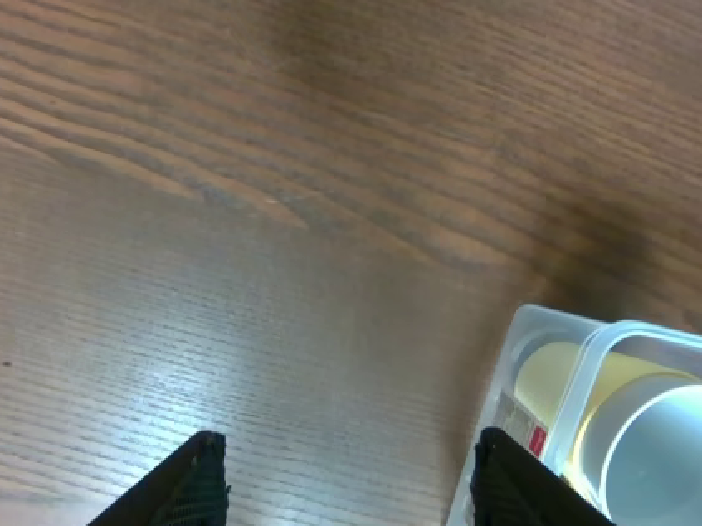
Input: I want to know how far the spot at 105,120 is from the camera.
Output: Its depth is about 27.5 centimetres.
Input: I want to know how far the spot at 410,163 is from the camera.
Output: Its depth is about 30.3 centimetres.
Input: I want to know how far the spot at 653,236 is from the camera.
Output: Its depth is about 33.2 centimetres.
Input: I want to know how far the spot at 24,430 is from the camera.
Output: Its depth is about 28.8 centimetres.
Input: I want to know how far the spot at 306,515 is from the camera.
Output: Its depth is about 31.9 centimetres.
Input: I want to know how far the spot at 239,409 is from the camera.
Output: Its depth is about 30.5 centimetres.
